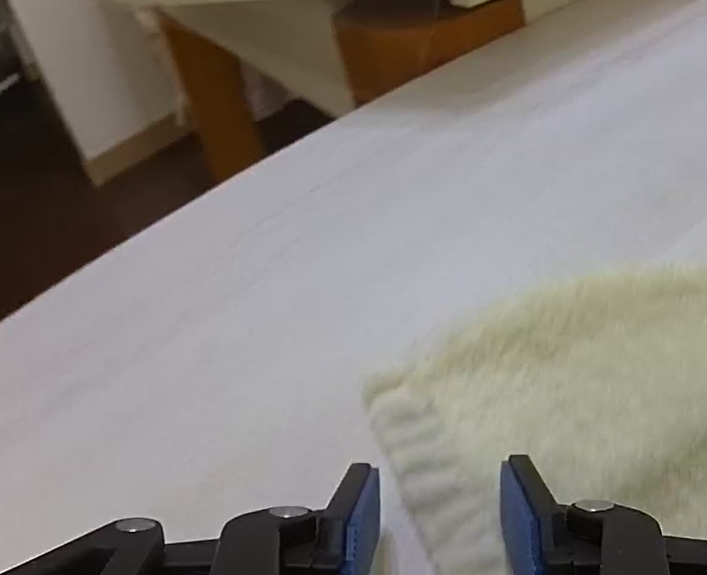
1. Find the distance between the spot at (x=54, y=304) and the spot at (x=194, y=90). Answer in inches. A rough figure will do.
29 inches
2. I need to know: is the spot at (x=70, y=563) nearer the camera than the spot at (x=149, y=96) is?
yes
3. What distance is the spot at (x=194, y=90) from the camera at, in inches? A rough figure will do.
The spot at (x=194, y=90) sits about 38 inches away.
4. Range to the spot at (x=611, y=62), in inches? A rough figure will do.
Roughly 12 inches.
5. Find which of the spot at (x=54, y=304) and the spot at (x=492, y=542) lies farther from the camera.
The spot at (x=54, y=304) lies farther out.
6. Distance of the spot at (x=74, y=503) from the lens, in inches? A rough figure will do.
Roughly 8 inches from the viewpoint.
